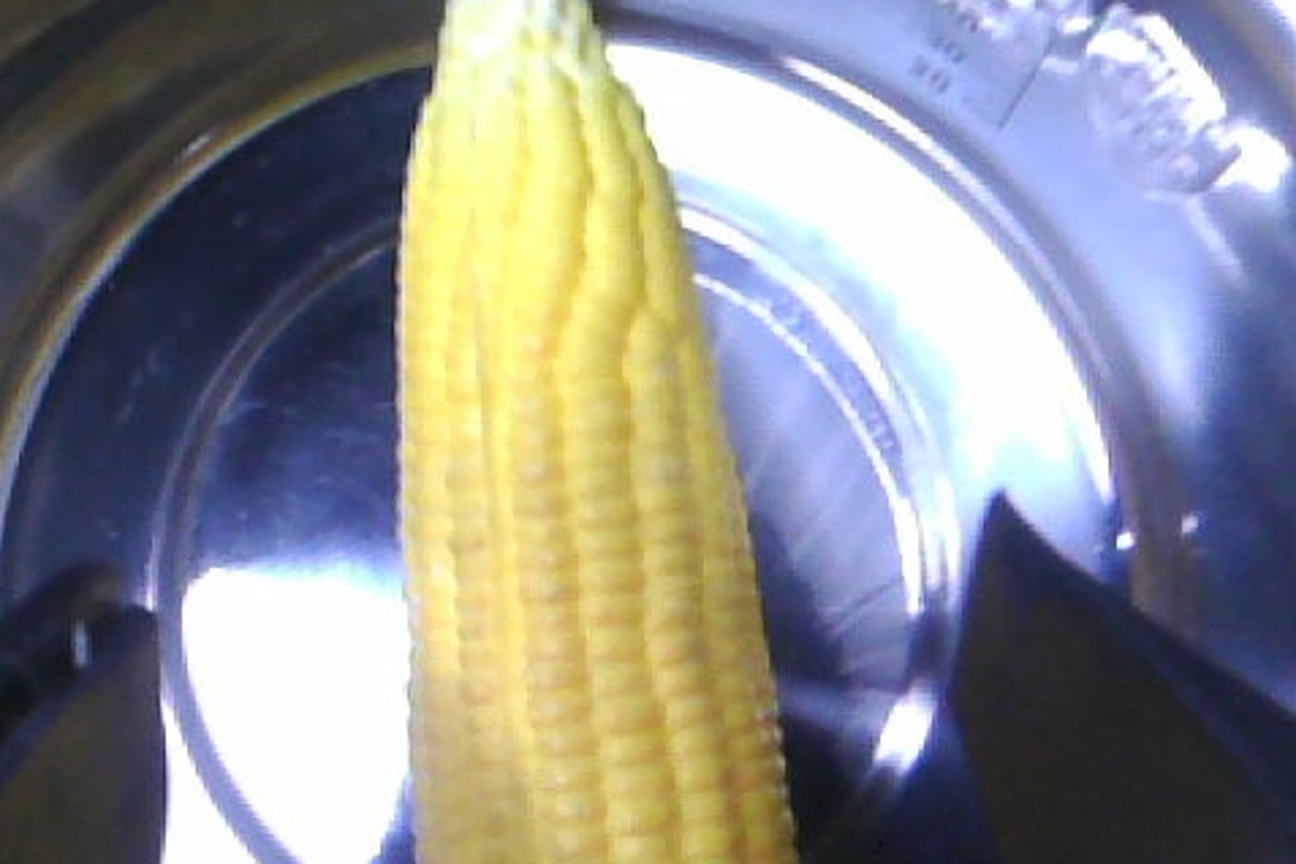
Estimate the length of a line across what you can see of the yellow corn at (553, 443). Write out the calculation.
Real size ≈ 3.9 cm
Edge pixels: (403, 456), (723, 430)
Size in the image = √((723 - 403)² + (456 - 430)²) = 321 px
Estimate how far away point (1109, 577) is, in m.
0.21
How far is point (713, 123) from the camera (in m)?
0.23
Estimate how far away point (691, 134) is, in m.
0.23
